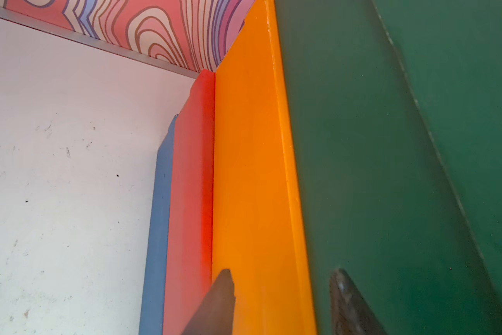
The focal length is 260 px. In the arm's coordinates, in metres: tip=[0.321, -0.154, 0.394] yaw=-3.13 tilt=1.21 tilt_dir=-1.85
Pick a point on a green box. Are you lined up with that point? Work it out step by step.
Green box: pixel (410, 169)
Spot straight below the gripper: (103, 327)
Offset right in the picture ~ 0.032 m
Offset up in the picture ~ 0.036 m
Picture right, in the arm's axes = (cos(yaw), sin(yaw)) = (cos(-3.13), sin(-3.13)) = (-1.000, -0.012)
Picture up, in the arm's axes = (-sin(yaw), cos(yaw)) = (0.012, -1.000)
Move = offset right * picture right + offset up * picture up = 0.032 * (-1.000, -0.012) + 0.036 * (0.012, -1.000) = (-0.032, -0.036) m
Goal = tip + move = (0.321, -0.154) + (-0.032, -0.036) = (0.289, -0.190) m
Distance to move = sqrt((-0.032)**2 + (-0.036)**2) = 0.048 m
Lined up (within 0.02 m)? 0.048 >= 0.02, so no
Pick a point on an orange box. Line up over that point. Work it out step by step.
Orange box: pixel (253, 169)
Spot straight below the gripper: (103, 327)
Offset right in the picture ~ 0.024 m
Offset up in the picture ~ 0.084 m
Picture right, in the arm's axes = (cos(yaw), sin(yaw)) = (cos(-3.13), sin(-3.13)) = (-1.000, -0.012)
Picture up, in the arm's axes = (-sin(yaw), cos(yaw)) = (0.012, -1.000)
Move = offset right * picture right + offset up * picture up = 0.024 * (-1.000, -0.012) + 0.084 * (0.012, -1.000) = (-0.023, -0.084) m
Goal = tip + move = (0.321, -0.154) + (-0.023, -0.084) = (0.298, -0.238) m
Distance to move = sqrt((-0.023)**2 + (-0.084)**2) = 0.087 m
Lined up to begin with (within 0.02 m)? 0.087 >= 0.02, so no
